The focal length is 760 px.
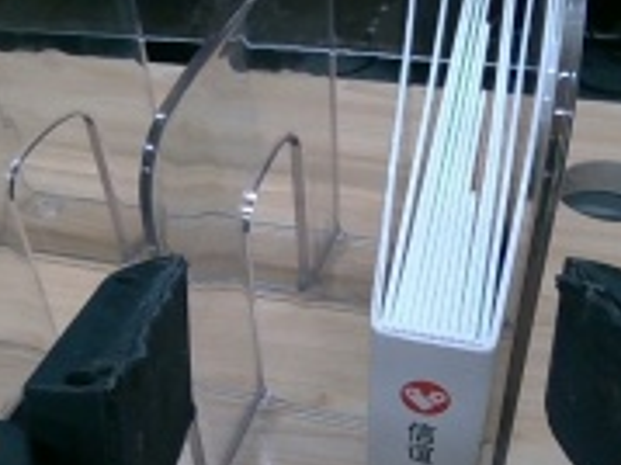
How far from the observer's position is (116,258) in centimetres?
32.2

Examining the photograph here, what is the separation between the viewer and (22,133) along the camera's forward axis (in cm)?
24.2

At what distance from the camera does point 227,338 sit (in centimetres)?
21.0

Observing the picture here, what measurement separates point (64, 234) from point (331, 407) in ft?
0.517

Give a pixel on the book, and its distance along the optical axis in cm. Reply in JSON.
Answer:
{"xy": [428, 449], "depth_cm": 10.7}

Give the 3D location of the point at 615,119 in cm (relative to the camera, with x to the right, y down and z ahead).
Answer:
(15.8, -5.8, 39.5)

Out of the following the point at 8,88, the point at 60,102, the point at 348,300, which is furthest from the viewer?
the point at 348,300

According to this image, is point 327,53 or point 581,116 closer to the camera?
point 327,53

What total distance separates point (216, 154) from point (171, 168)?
2.7 centimetres

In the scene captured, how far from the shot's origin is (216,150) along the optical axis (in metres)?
0.189

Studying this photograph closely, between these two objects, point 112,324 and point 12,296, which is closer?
point 112,324

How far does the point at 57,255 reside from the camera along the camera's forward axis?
1.085ft

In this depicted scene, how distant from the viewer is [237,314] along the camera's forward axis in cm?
21.6

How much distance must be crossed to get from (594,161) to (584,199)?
0.103ft

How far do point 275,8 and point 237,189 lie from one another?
0.171 ft

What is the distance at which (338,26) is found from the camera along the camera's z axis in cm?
27.3

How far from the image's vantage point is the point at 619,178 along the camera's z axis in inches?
13.86

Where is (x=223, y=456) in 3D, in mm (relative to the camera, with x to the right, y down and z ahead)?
(-26, 67, 220)
